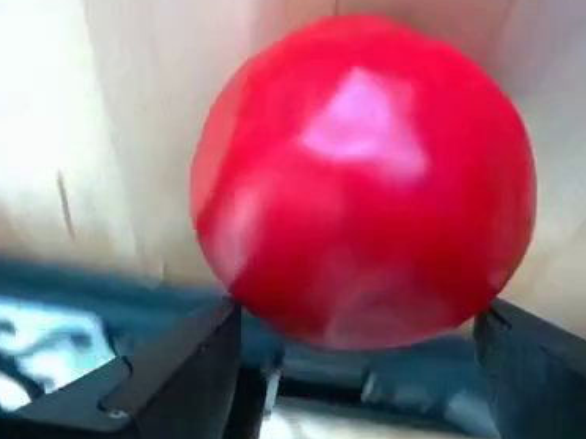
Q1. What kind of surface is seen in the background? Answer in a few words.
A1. Light-coloured wood

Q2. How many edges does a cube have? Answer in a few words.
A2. Twelve edges

Q3. What depth does the camera see the round red tomato located at (361, 177) at in mm? Number only.
A3. 85

Q4. The round red tomato located at (361, 177) is the target. How far do I shift sideways and vertically to align in mm? Number only. Positive means left and down.
A4. [2, -35]

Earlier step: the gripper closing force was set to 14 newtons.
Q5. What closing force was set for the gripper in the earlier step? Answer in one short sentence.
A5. The closing force was set to 14 newtons.

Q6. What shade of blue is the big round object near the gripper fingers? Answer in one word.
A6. Red

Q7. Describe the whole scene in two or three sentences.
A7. A shiny, round red object that looks like a tomato fills much of the view, close to two dark gripper fingers. Behind it is a pale wooden surface, with a blurry dark teal strip running across the lower part. The picture is blurred, so details in the background are hard to make out.

